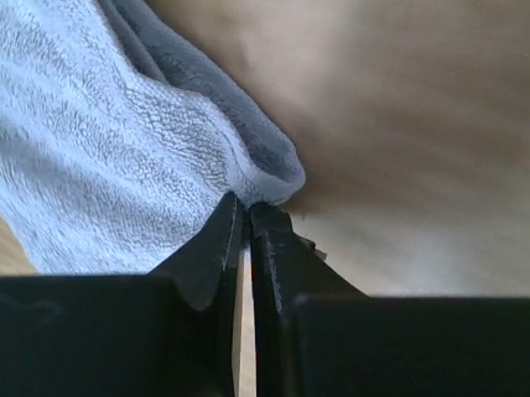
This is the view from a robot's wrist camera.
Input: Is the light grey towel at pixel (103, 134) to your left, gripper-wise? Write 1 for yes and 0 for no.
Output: 1
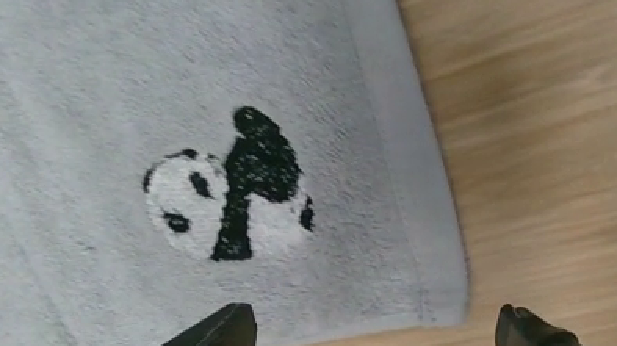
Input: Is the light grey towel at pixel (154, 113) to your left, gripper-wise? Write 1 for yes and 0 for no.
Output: 1
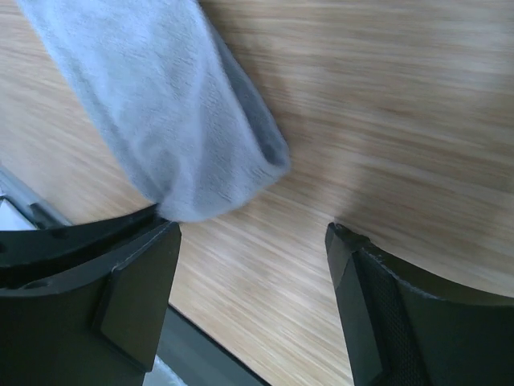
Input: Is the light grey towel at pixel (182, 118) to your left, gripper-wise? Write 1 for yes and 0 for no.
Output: 1
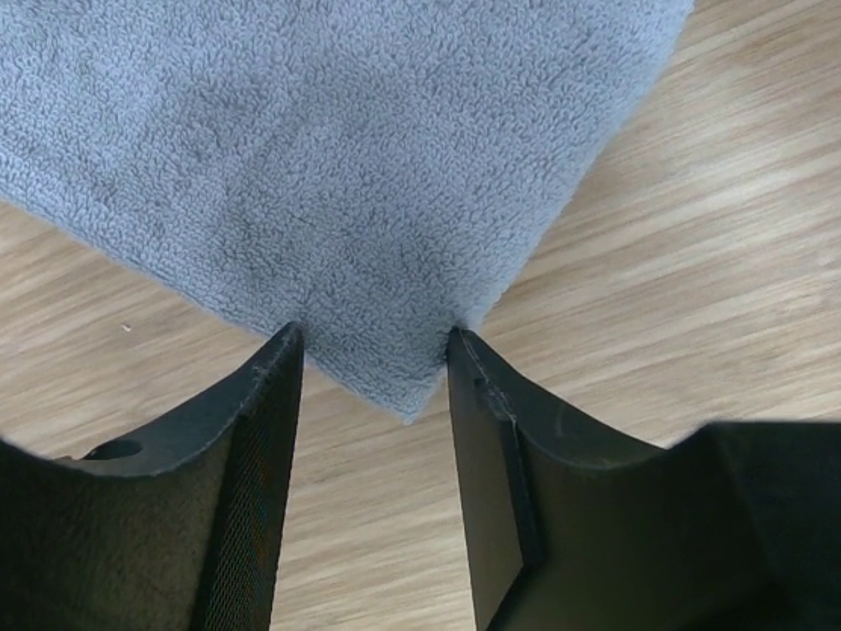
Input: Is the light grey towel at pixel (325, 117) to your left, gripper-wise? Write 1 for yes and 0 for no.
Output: 1
